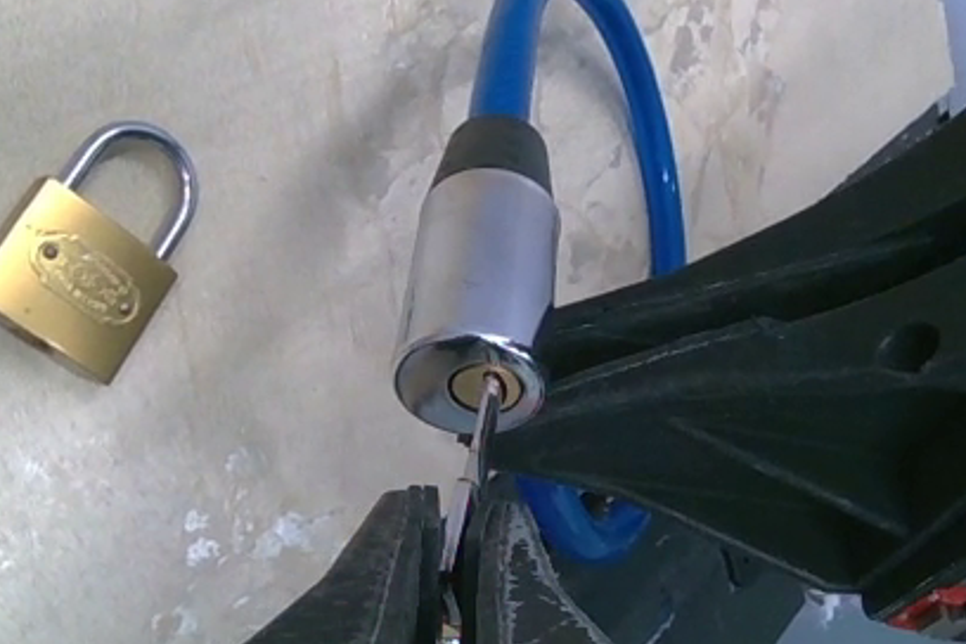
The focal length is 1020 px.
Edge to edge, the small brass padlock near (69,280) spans 0.035 metres.
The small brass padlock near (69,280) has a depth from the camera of 0.218 metres.
